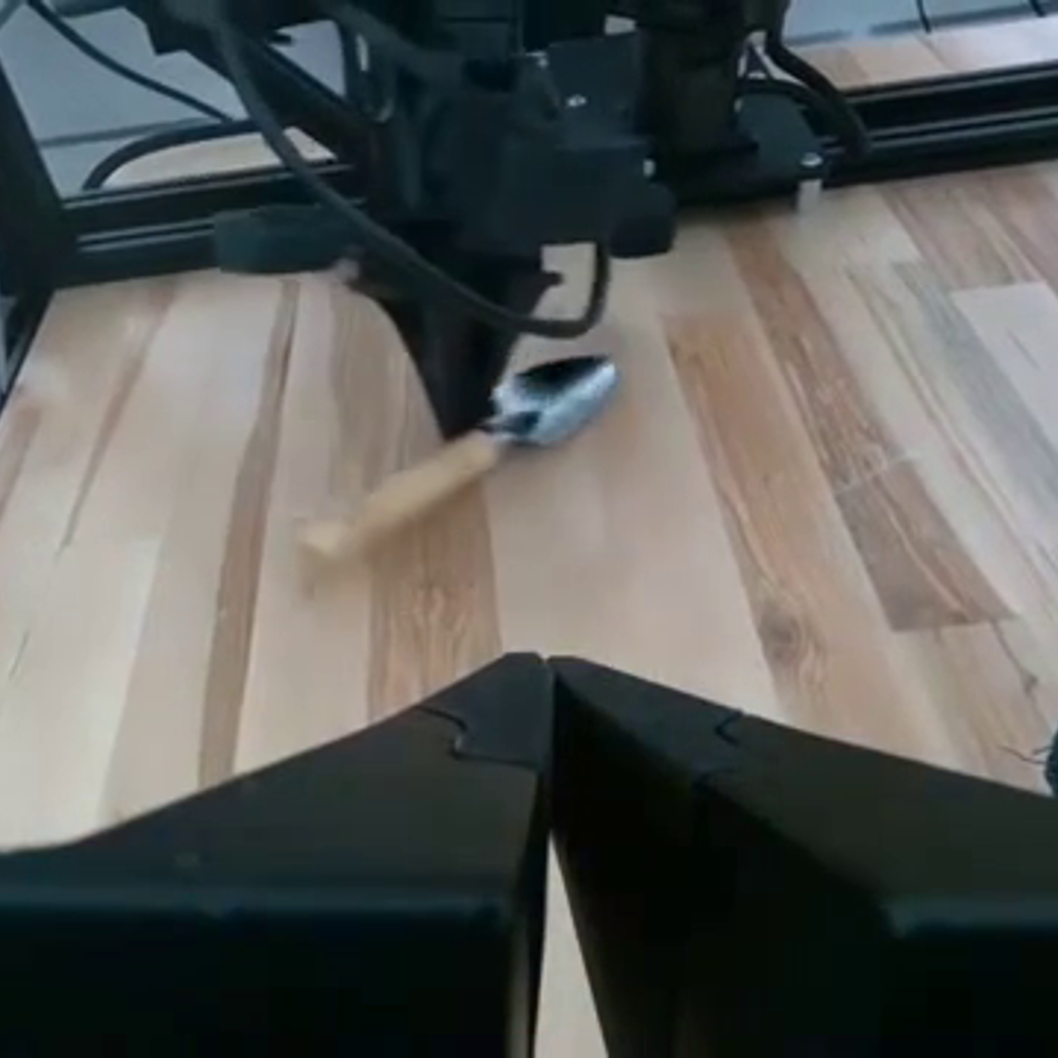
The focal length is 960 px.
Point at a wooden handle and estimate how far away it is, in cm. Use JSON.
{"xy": [418, 486], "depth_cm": 38.9}
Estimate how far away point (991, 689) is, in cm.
29.8
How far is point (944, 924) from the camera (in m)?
0.040
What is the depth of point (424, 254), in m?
0.352
